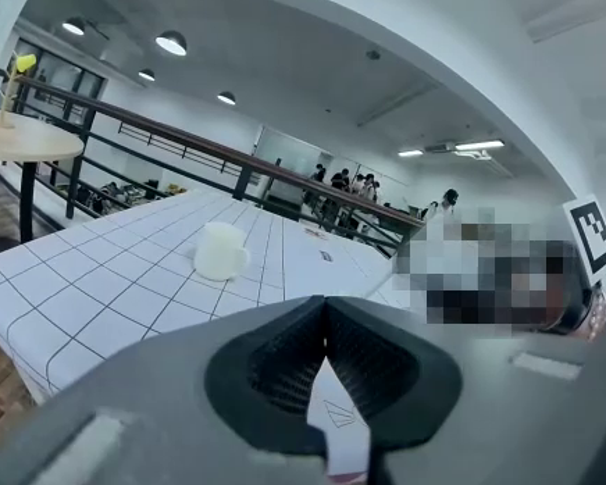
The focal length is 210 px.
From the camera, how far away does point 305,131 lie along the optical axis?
5.226 meters

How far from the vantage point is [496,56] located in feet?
3.013

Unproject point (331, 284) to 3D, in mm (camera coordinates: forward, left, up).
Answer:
(574, -76, -114)

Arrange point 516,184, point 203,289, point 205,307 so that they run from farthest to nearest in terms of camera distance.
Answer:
1. point 516,184
2. point 203,289
3. point 205,307

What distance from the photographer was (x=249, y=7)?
2.132 meters

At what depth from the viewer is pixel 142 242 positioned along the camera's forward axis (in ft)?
1.275

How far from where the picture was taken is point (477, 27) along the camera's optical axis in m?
0.838

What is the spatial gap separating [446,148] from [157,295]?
17.085 ft

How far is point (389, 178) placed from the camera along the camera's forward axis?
199.05 inches

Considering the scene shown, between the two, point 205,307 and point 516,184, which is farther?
point 516,184

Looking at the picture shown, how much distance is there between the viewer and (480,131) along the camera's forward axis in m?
3.019

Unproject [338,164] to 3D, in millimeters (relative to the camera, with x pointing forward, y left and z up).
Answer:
(5348, -957, 2100)

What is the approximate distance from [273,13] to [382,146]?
4056mm

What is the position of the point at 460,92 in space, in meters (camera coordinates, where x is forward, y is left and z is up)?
(1.108, -1.254, 1.132)

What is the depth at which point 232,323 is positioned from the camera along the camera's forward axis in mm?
85

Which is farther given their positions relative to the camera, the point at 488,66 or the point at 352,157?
the point at 352,157

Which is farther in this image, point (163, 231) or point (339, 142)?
point (339, 142)

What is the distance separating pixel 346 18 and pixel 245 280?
5.371 feet

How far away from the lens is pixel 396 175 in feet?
16.643

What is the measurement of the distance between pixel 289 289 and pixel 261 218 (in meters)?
0.495

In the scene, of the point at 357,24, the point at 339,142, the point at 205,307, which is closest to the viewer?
the point at 205,307

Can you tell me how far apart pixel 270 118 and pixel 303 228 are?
5338 mm

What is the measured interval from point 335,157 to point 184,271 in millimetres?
5575
